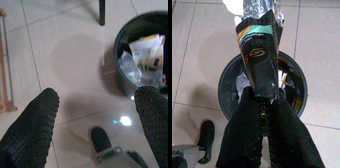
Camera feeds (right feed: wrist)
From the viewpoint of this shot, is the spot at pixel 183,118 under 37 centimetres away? no
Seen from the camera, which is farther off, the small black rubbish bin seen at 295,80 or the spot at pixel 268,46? My answer is the small black rubbish bin seen at 295,80.
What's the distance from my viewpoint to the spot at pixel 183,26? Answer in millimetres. Roughly 752 millimetres.
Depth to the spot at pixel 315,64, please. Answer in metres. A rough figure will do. Close to 0.65 metres.
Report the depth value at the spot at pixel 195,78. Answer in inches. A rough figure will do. 28 inches from the camera.
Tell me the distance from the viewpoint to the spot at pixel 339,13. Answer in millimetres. I'd estimate 663 millimetres.
